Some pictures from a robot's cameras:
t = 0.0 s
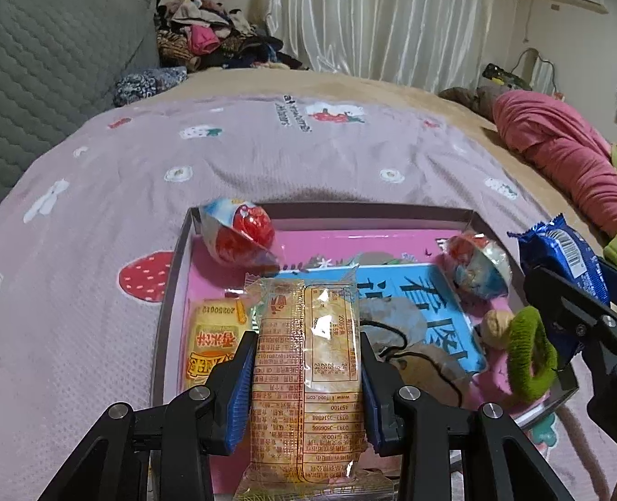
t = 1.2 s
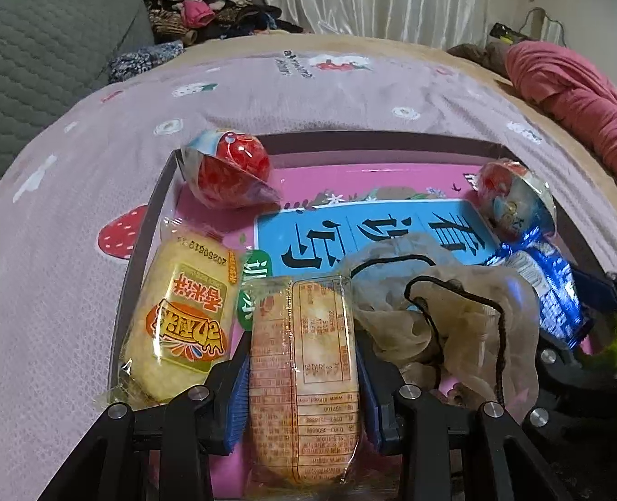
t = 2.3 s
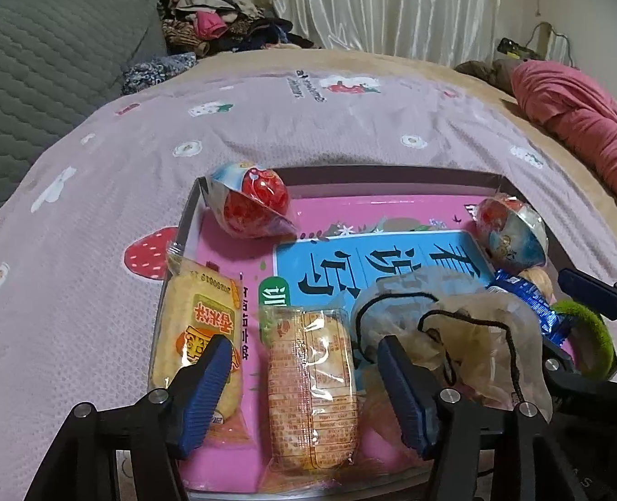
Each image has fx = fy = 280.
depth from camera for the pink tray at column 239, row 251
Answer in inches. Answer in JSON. {"answer_in": 7.9}
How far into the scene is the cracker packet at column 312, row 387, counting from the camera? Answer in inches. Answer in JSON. {"answer_in": 4.4}
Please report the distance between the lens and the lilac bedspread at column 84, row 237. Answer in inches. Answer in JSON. {"answer_in": 8.1}
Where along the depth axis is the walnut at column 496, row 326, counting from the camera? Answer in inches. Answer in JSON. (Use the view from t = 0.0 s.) {"answer_in": 7.0}
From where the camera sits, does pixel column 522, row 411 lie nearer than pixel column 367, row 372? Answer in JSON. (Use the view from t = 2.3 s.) {"answer": true}
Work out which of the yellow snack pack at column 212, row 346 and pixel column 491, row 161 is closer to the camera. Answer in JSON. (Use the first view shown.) {"answer": "yellow snack pack at column 212, row 346"}
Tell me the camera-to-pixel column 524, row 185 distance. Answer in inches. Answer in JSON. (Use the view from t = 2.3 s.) {"answer_in": 11.1}
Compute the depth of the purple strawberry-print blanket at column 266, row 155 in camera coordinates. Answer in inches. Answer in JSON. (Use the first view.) {"answer_in": 14.1}
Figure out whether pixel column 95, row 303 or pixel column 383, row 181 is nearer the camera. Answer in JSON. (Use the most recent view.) {"answer": "pixel column 95, row 303"}
